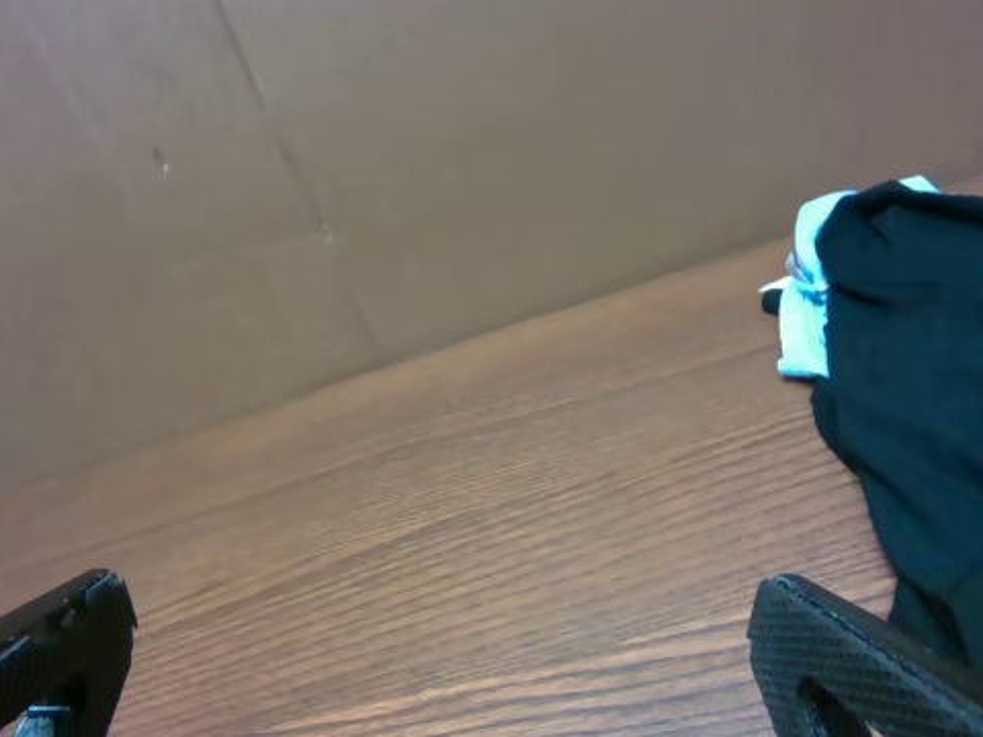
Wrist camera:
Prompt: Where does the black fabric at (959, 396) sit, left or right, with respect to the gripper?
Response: It's right for the black fabric at (959, 396).

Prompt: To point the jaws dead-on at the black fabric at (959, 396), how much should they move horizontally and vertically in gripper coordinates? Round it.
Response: Move the gripper 0.24 metres right and 0.07 metres down.

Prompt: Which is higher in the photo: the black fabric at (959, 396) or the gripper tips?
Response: The black fabric at (959, 396) is higher in the photo.

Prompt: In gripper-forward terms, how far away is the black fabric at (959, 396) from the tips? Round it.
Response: Looks like 0.21 metres.

